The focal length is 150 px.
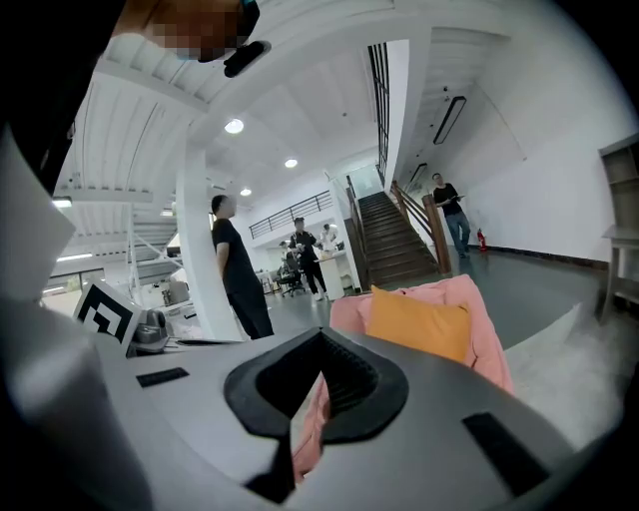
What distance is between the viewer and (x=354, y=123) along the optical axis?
451.4 cm

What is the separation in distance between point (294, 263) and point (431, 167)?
4639 mm

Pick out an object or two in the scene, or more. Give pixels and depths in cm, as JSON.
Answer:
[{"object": "staircase", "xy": [396, 240], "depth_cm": 316.2}]

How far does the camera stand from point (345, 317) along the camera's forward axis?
64.7 cm

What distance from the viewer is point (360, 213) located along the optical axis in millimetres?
4875

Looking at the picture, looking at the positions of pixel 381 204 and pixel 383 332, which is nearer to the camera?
pixel 383 332

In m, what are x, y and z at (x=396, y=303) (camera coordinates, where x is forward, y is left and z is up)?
(0.472, -0.257, -0.166)

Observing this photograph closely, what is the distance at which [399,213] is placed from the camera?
3892mm

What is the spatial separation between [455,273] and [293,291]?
3.466 m

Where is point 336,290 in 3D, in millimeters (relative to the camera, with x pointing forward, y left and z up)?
(2492, -260, -601)

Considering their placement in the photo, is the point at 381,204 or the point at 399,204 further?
the point at 381,204

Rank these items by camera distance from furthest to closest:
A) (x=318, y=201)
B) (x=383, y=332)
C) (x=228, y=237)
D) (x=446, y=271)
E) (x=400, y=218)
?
(x=318, y=201) > (x=400, y=218) > (x=446, y=271) > (x=228, y=237) > (x=383, y=332)

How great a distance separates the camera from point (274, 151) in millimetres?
5059

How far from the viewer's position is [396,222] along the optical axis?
364.0 centimetres

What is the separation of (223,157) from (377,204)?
5.956 m

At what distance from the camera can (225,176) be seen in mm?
5432

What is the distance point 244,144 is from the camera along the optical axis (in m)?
4.304

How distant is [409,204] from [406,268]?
5.481ft
